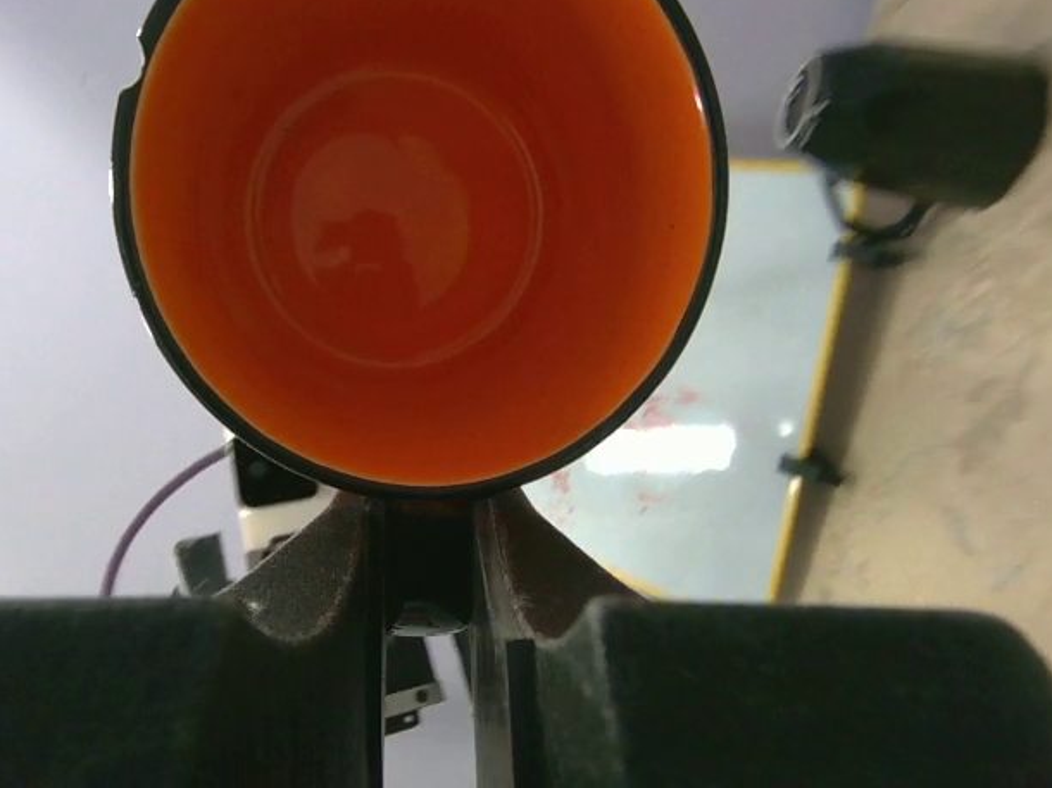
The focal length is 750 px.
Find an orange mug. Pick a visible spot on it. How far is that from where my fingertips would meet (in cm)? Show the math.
Where the fingertips would meet: pixel (431, 463), depth ≈ 15.0 cm
Orange mug: pixel (418, 159), depth ≈ 14.3 cm
Forward = object depth - fingertip depth = 14.3 - 15.0 = -0.7 cm
Right of the fingertips ≈ -0.3 cm
Down from the fingertips ≈ -5.8 cm
Straight-line distance = √(forward² + right² + down²) = √((-0.7)² + (-0.3)² + (-5.8)²) = 5.8 cm
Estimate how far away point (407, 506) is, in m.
0.121
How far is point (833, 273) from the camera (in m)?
0.499
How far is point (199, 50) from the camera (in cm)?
10.4
